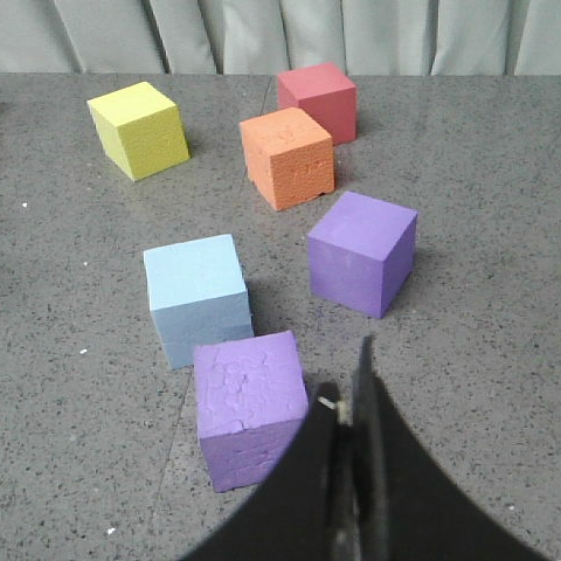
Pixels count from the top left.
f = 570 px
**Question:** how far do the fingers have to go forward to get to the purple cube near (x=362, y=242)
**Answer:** 0.28 m ahead.

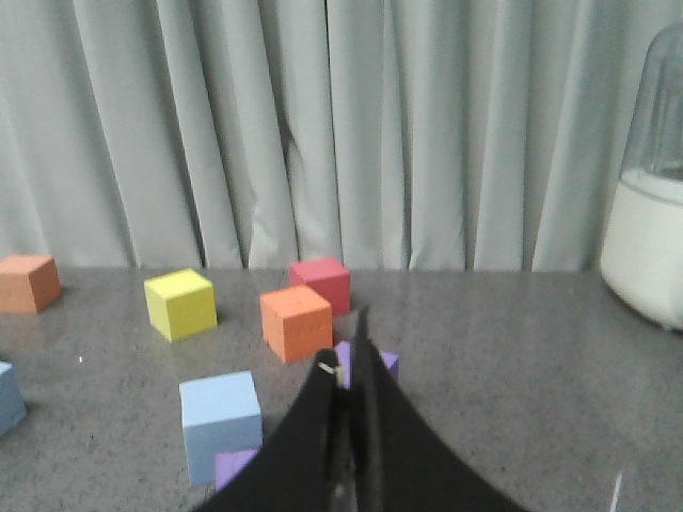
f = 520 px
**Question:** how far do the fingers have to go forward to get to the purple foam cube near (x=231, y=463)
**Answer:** 0.19 m ahead.

